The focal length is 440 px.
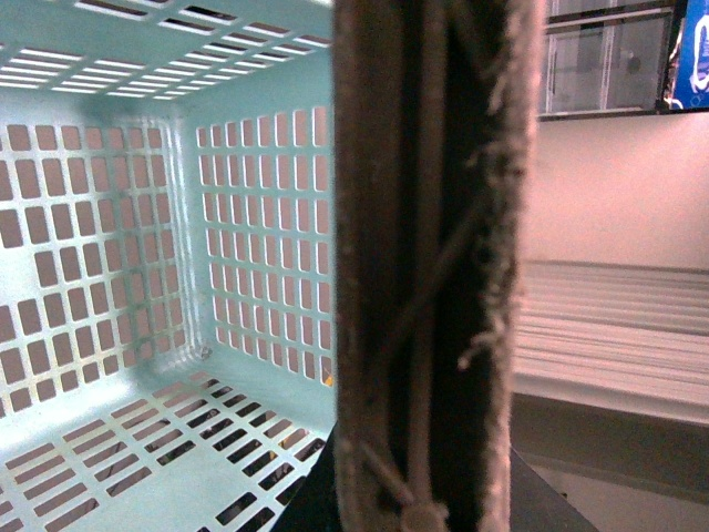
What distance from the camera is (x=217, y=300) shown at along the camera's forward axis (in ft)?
1.138

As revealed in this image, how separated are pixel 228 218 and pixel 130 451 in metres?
0.165

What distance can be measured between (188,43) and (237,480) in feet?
0.758

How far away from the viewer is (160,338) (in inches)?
13.32

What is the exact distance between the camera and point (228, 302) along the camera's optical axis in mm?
341

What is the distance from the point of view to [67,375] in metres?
0.291

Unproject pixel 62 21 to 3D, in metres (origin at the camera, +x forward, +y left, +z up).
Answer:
(0.157, 0.104, 0.090)

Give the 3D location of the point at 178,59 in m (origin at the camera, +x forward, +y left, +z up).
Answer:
(0.215, 0.086, 0.104)

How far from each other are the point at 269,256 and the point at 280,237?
0.018 meters

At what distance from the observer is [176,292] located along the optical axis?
34.2 centimetres

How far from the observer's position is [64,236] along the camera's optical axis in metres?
0.274

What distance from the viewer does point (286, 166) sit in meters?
0.278

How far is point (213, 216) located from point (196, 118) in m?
0.069

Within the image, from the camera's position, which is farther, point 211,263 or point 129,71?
point 211,263

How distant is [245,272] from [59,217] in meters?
0.120

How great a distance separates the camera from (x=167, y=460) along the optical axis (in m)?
0.268

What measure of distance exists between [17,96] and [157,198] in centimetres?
9.7

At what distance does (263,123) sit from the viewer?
0.280 meters

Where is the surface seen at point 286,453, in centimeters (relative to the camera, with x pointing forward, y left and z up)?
(27.4, 4.2, -11.3)

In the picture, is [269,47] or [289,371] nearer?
[269,47]

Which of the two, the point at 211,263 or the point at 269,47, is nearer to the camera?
the point at 269,47
